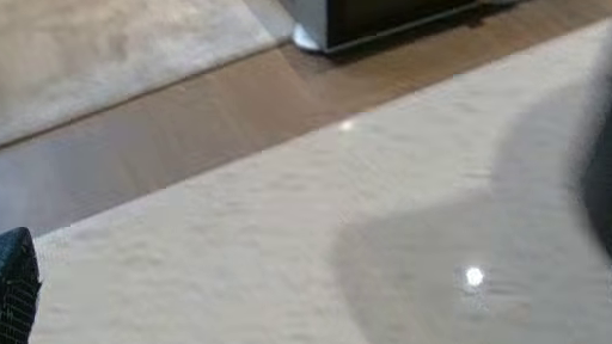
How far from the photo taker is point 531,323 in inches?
8.29

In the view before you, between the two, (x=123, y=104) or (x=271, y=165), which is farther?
(x=123, y=104)

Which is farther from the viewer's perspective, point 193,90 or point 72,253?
point 193,90

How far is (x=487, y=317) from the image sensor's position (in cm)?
21.3

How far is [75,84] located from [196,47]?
0.867 feet

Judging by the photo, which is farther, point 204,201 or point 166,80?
point 166,80

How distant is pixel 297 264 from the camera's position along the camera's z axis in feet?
0.75

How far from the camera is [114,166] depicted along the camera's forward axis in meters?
1.43

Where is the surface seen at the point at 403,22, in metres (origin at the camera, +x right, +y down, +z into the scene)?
(0.197, -0.296, 1.615)

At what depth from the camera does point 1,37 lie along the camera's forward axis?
1733mm

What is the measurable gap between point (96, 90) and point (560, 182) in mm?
1437

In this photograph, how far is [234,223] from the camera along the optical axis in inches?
9.45

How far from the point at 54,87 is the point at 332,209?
57.64 inches

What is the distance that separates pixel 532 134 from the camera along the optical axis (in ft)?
0.86

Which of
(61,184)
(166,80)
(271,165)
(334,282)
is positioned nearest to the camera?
(334,282)

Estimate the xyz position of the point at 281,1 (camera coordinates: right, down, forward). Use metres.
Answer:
(-0.052, -0.364, 1.738)

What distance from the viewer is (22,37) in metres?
1.73

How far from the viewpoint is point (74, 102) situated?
5.128ft

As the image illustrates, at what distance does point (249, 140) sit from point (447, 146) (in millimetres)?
1199

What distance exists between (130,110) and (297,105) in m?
0.33

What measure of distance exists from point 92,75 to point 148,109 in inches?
6.98

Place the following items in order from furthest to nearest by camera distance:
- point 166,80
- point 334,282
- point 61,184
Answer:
point 166,80, point 61,184, point 334,282

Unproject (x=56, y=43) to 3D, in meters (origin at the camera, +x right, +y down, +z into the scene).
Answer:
(-0.543, -0.278, 1.708)
